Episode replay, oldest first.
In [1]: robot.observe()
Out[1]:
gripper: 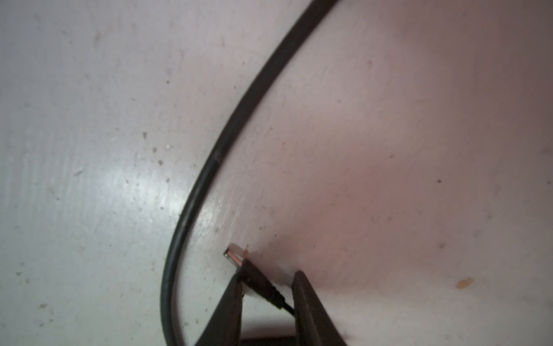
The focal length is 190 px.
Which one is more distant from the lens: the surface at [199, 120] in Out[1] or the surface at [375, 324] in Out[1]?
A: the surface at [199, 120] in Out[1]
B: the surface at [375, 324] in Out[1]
B: the surface at [375, 324] in Out[1]
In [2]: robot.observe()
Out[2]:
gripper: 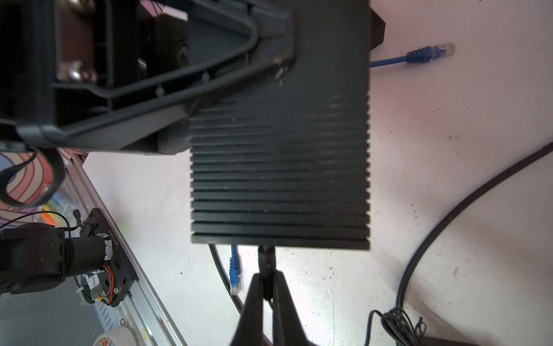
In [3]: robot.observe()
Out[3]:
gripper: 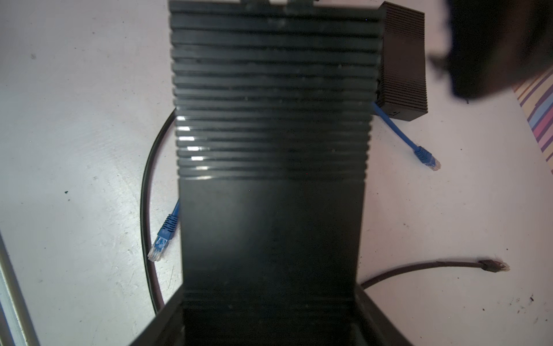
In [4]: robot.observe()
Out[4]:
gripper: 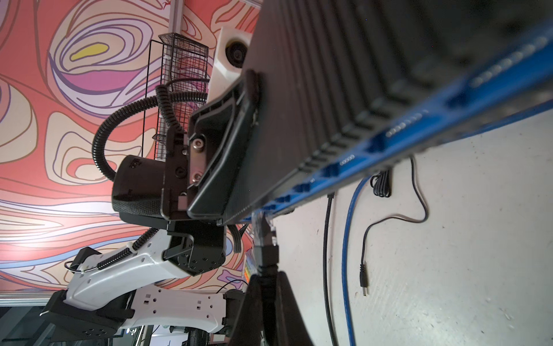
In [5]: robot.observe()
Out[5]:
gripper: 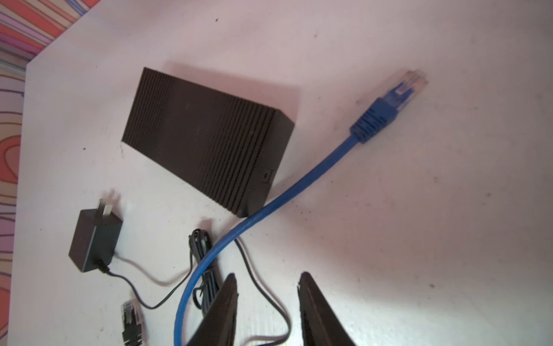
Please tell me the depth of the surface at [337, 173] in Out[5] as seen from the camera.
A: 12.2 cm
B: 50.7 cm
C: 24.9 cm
A: 12.2 cm
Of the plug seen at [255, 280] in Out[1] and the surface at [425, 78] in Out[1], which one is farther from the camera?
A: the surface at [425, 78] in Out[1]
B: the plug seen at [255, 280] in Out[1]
B: the plug seen at [255, 280] in Out[1]
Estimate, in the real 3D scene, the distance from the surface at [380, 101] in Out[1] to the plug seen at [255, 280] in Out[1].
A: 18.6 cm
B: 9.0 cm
B: 9.0 cm
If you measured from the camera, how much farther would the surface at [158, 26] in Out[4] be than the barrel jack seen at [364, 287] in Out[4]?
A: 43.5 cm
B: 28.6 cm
B: 28.6 cm
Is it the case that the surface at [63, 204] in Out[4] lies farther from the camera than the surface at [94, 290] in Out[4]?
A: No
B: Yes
B: Yes
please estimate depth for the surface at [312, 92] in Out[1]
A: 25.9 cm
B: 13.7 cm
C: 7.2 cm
C: 7.2 cm
